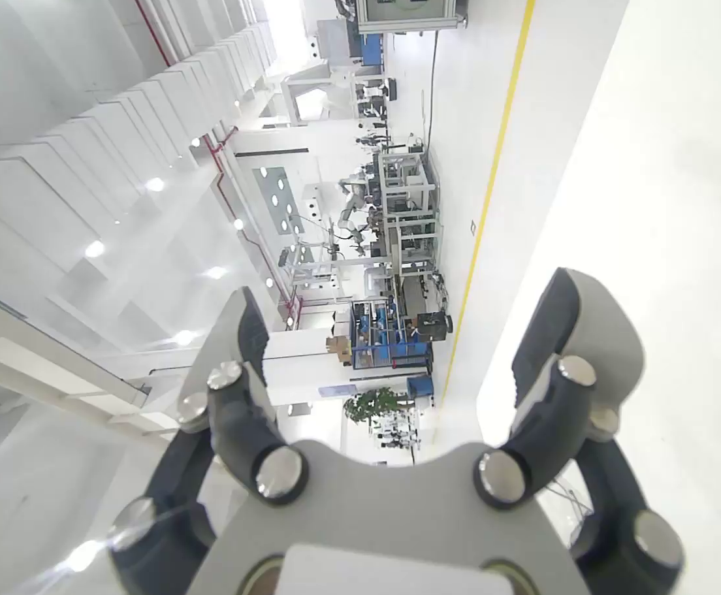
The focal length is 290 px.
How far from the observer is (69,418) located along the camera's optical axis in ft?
9.985

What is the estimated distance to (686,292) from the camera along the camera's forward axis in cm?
19.8

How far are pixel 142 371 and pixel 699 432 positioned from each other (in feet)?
13.299

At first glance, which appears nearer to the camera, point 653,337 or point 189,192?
point 653,337

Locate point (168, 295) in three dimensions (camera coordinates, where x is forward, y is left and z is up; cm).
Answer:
(401.2, 239.5, 6.8)

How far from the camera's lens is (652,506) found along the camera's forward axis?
11.21 inches

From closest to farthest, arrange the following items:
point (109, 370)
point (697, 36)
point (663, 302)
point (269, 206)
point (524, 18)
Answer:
1. point (697, 36)
2. point (663, 302)
3. point (524, 18)
4. point (109, 370)
5. point (269, 206)

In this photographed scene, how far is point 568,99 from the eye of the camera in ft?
3.385

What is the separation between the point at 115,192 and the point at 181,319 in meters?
1.752

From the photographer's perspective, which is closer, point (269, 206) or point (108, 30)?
point (108, 30)

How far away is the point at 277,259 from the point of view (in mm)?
6323

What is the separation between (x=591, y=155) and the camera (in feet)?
0.861

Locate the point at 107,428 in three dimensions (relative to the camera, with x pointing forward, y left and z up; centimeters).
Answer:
(336.9, 246.9, -125.9)

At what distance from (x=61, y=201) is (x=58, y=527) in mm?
2751

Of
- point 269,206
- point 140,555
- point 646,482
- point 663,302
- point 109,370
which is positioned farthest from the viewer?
point 269,206

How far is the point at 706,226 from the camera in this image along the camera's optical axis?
0.566 ft

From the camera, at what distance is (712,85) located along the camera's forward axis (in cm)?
14.7

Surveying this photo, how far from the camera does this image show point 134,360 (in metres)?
3.329

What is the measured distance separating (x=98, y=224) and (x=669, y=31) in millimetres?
3810

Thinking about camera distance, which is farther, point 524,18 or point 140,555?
point 524,18

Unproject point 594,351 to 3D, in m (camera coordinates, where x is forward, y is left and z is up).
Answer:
(0.073, -0.063, -0.014)

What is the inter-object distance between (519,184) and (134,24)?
5415mm

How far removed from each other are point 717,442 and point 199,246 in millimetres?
5167
